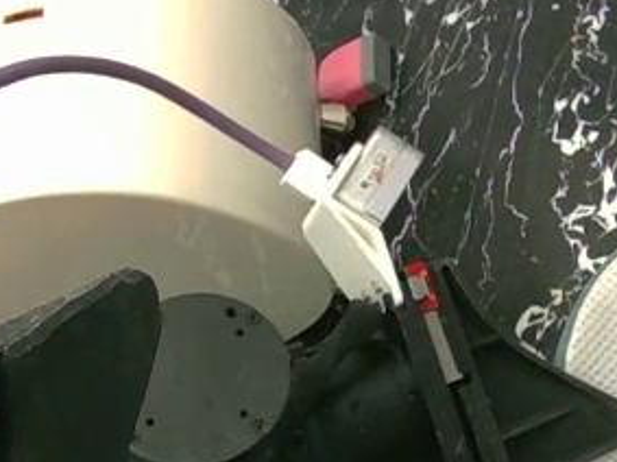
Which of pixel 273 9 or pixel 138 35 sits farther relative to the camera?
pixel 273 9

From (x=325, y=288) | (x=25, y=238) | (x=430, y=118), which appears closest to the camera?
(x=25, y=238)

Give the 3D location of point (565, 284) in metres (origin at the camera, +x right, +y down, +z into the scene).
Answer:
(0.142, 0.030, 0.509)

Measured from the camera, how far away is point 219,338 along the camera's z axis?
0.302 meters

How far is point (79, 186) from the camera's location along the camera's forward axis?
1.477ft

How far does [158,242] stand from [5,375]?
0.384 m

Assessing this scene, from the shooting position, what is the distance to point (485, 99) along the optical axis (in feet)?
1.949

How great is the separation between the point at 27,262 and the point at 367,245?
196 millimetres

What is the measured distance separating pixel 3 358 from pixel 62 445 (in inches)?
0.71

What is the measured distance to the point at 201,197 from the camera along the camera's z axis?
0.469 meters

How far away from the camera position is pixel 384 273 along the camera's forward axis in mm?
371

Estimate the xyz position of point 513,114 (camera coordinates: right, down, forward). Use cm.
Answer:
(12.8, -7.2, 57.3)

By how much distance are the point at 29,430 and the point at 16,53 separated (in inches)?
16.03

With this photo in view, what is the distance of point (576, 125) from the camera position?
539 millimetres

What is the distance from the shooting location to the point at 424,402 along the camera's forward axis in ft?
1.189

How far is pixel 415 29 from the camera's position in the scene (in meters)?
0.660

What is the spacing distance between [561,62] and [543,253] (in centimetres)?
12.5

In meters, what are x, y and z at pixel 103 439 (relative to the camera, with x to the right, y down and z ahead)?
(-0.026, 0.027, 0.134)

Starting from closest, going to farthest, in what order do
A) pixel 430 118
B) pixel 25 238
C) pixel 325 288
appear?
pixel 25 238 < pixel 325 288 < pixel 430 118

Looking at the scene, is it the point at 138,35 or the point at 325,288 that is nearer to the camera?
the point at 138,35

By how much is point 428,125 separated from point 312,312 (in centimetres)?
14.6

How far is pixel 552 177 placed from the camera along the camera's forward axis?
0.539m
